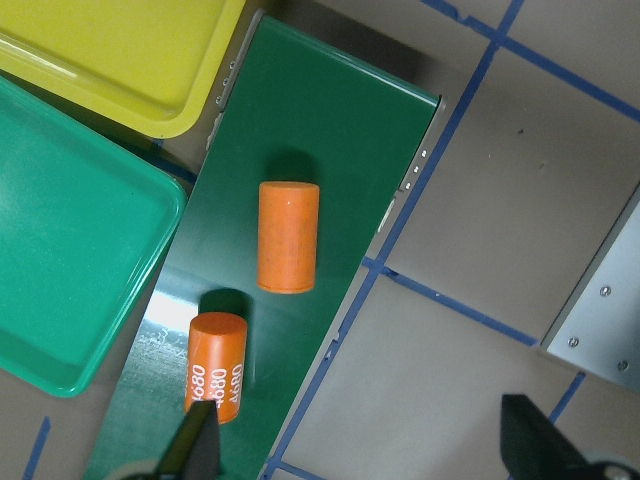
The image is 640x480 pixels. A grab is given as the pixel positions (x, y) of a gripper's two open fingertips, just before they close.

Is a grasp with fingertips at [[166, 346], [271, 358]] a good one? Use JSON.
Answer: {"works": true}

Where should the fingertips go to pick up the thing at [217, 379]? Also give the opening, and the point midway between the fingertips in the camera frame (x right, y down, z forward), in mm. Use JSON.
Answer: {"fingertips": [[178, 359], [256, 369]], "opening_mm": 66, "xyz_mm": [-88, 105, 394]}

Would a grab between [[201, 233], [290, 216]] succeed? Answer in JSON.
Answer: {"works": false, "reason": "finger_hits_object"}

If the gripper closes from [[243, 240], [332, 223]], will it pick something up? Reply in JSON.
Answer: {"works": true}

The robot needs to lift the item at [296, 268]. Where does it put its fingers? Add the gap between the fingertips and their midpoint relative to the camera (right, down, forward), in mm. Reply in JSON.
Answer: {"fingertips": [[246, 234], [330, 236]], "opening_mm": 67, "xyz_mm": [-27, -4, 372]}

